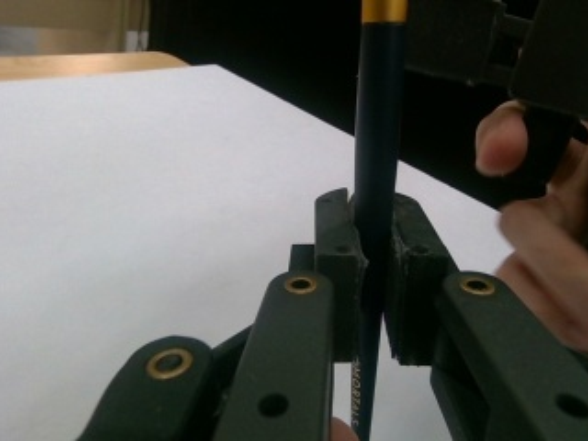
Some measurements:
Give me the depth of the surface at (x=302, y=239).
31.0 centimetres.

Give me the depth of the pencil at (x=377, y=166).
8.6 centimetres.

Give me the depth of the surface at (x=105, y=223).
26.7 centimetres.

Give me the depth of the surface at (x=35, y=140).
31.7 centimetres.

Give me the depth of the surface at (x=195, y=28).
131.3 centimetres.

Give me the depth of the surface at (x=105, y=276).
23.2 centimetres.

